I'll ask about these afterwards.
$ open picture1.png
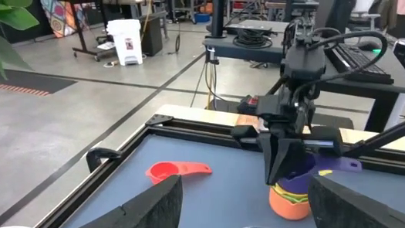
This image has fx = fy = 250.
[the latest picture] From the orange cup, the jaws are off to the left as seen in the photo.
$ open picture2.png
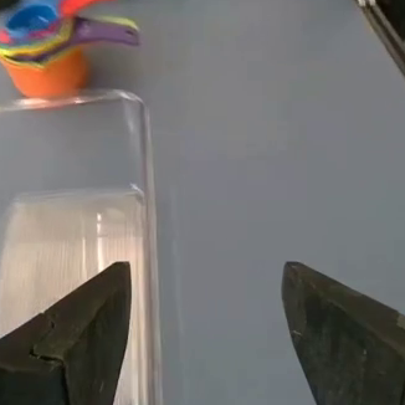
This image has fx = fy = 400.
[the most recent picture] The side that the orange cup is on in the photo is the left.
